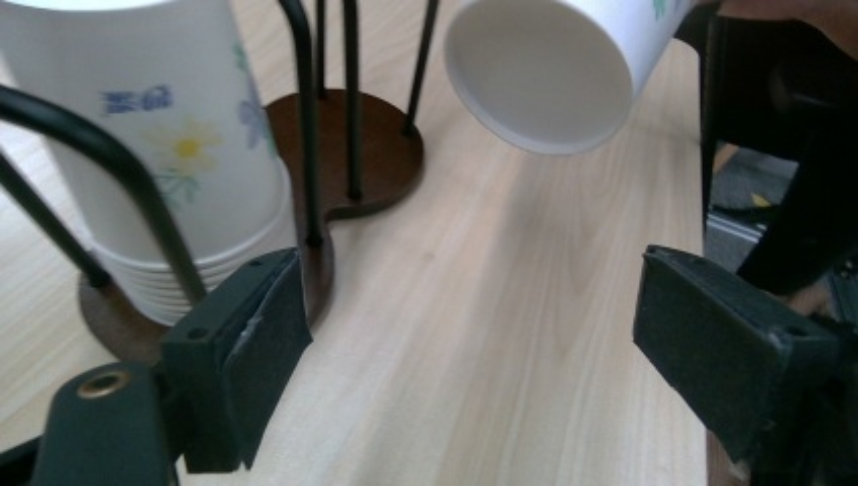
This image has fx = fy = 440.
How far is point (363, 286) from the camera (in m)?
0.215
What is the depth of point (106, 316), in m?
0.177
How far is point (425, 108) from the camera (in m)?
0.315
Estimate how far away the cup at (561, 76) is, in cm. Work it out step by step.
Physical size ≈ 5.3 cm
Edge pixels: (450, 76), (646, 76)
Size in pixels = 646 − 450 = 196 px
Distance from the camera = focal length × physical size / size in pixels = 440 × 5.3 / 196 = 11.9 cm
